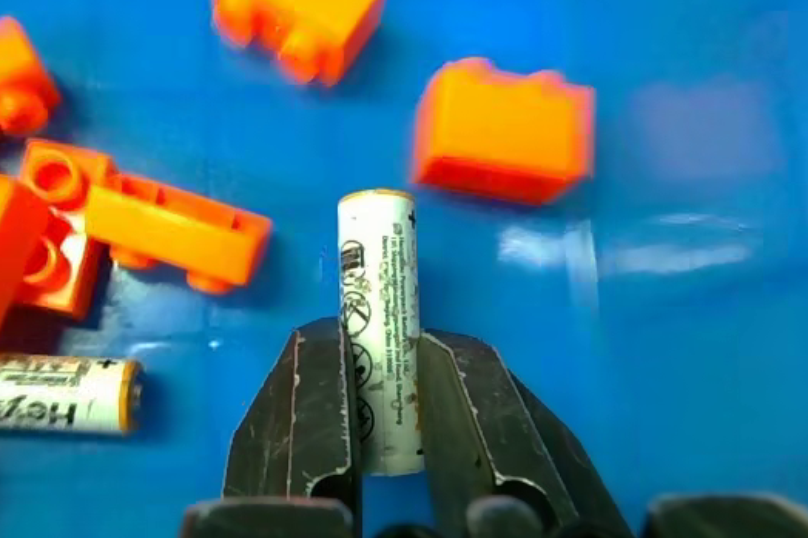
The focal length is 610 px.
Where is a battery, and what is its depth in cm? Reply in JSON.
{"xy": [377, 219], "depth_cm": 11.8}
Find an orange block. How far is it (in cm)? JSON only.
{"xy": [500, 134], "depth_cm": 11.7}
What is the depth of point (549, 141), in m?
0.119
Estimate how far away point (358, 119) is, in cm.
13.4
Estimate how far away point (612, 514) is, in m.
0.065
